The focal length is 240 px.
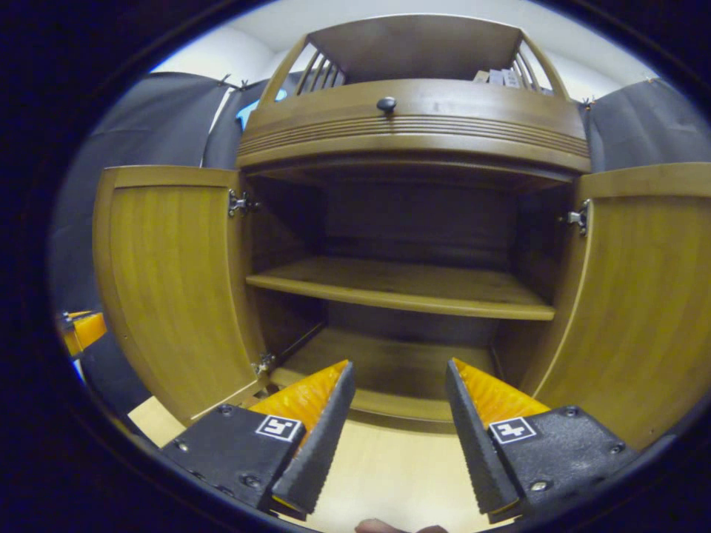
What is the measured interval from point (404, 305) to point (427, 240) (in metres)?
0.317

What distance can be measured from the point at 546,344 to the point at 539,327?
0.047 metres

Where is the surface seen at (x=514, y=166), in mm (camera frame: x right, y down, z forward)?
(188, -145, 221)

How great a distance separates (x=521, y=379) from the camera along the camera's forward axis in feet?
1.042

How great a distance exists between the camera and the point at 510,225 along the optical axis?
1.597ft

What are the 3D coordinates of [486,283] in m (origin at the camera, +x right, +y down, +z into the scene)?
(0.244, 0.035, 0.394)

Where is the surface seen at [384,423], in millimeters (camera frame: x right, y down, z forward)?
(47, 433, 458)

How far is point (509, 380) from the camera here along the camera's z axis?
378 mm

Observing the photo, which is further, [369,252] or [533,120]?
[369,252]

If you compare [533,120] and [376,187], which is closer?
[533,120]

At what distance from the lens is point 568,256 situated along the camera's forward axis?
227 millimetres

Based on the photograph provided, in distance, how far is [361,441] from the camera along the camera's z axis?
40.5cm

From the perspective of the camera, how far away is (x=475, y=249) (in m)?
0.535

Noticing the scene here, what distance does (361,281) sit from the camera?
0.404 m

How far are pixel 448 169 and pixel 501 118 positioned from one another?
4.50 inches

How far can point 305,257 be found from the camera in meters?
0.598

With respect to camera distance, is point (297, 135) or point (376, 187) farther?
point (376, 187)

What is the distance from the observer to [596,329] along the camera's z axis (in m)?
0.151

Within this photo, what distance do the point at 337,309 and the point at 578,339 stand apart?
0.669 meters

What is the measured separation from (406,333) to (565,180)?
63.2 centimetres

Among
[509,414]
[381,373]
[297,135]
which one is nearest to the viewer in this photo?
[509,414]

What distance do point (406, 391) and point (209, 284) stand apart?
48.0cm

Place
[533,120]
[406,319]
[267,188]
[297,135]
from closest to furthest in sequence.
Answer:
[533,120], [297,135], [267,188], [406,319]
